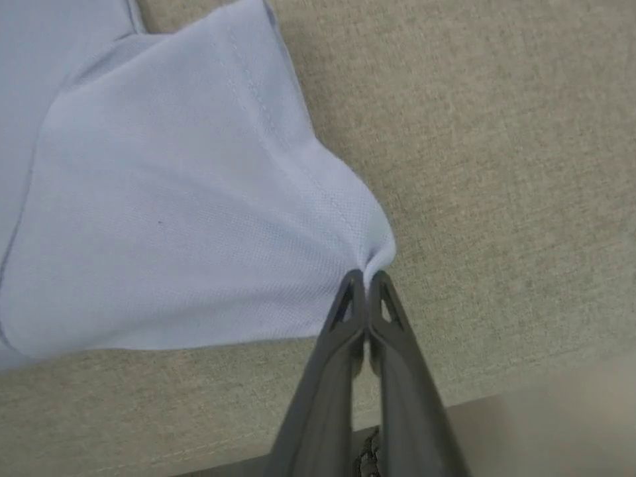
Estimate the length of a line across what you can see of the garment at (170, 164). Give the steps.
Actual size ≈ 13.0 cm
Endpoints: (170, 34), (170, 349)
Size in the image = 349 − 34 = 315 px
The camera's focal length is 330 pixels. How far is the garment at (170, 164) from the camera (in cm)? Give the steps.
Distance from the camera = focal length × actual size / size in the image = 330 × 13.0 / 315 = 13.6 cm
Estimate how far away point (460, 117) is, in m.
0.143
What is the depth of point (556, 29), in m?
0.146
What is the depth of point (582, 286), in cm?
14.5
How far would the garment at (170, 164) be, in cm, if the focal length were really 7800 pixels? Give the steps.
Distance from the camera = focal length × actual size / size in the image = 7800 × 13.0 / 315 = 321.9 cm
